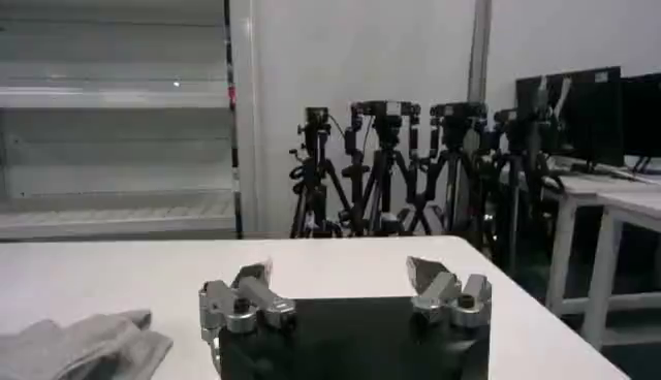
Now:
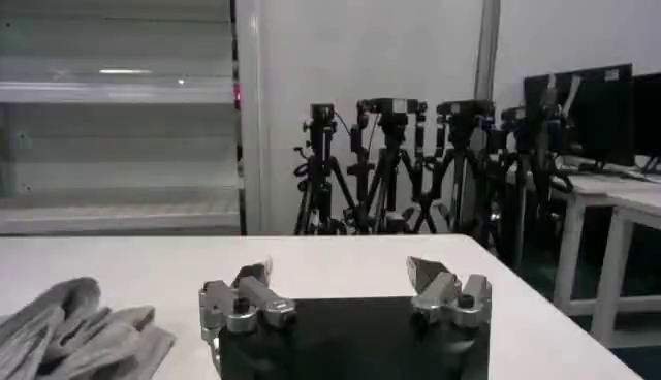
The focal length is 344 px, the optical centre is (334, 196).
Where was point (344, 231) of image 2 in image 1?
[339, 233]
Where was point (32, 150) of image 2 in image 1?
[27, 154]
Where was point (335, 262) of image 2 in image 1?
[330, 264]
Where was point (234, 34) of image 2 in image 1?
[229, 37]
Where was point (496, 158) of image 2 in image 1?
[489, 159]
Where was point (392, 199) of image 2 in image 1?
[387, 201]
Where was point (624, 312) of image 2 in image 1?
[615, 309]
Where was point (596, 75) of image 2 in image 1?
[585, 77]
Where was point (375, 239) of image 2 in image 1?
[371, 240]
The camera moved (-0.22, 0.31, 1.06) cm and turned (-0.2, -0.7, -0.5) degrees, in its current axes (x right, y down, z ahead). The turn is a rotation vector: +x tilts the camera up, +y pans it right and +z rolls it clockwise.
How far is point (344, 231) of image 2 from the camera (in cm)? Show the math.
Same point in image 1: (339, 233)
Lens distortion: small
With the camera's turn undone = (339, 233) rotated by (0.2, 0.7, 0.5) degrees = (343, 232)
Parallax in x = 343 − 344 = -1 px, too small to triangulate
Estimated depth ≈ 119.2 cm
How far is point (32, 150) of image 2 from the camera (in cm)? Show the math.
Same point in image 1: (27, 154)
Lens distortion: small
With the camera's turn undone = (27, 154) rotated by (0.2, 0.7, 0.5) degrees = (35, 151)
Parallax in x = 35 − 32 = 3 px, too small to triangulate
Estimated depth ≈ 128.9 cm
